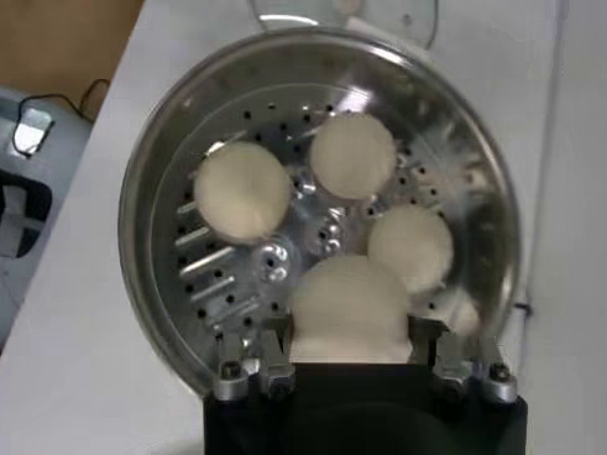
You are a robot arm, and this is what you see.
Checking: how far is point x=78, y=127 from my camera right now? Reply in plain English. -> That's 1016 mm.
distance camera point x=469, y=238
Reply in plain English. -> That's 343 mm.
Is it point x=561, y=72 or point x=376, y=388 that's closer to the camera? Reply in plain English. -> Point x=376, y=388 sits closer.
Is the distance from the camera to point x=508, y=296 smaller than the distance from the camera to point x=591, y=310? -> Yes.
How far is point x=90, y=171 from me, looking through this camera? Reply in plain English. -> It's roughly 478 mm from the lens.
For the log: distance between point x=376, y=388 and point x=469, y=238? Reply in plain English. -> Close to 233 mm.
